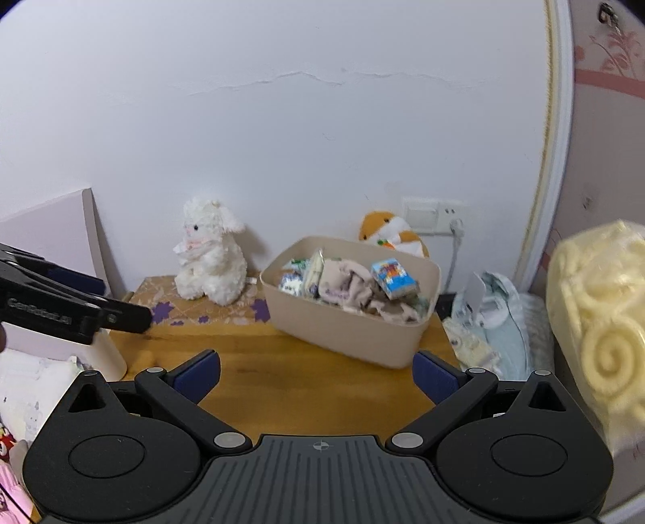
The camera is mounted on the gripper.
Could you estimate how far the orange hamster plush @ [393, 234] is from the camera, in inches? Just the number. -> 24
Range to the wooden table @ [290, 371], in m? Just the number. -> 0.49
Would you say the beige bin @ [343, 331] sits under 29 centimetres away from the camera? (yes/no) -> no
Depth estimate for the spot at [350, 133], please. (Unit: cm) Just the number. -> 57
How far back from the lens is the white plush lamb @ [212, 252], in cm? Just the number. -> 59
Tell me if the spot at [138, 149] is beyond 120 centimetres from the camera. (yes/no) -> no
